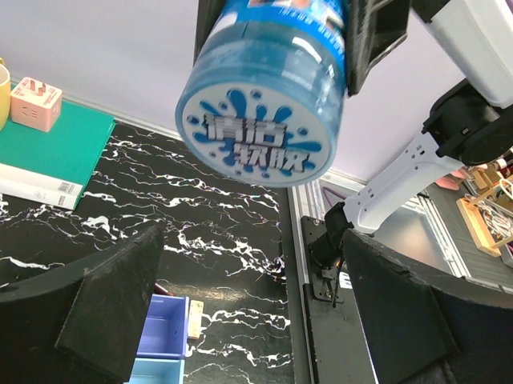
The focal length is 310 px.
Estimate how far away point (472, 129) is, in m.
0.38
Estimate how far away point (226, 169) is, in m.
0.14
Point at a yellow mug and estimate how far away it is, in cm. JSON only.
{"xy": [6, 108], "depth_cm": 50.0}
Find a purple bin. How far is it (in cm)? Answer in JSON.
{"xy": [164, 332], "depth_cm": 44.5}
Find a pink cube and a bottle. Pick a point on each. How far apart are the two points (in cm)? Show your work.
Pink cube: pixel (36, 102), depth ≈ 52.1 cm
Bottle: pixel (259, 112), depth ≈ 10.7 cm
Offset in the image plane ≈ 39.5 cm
Depth offset = 52.1 − 10.7 = 41.4 cm
Straight-line distance = √(offset in the image plane² + depth offset²) = √(39.5² + 41.4²) = 57.2 cm
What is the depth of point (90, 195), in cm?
53.0
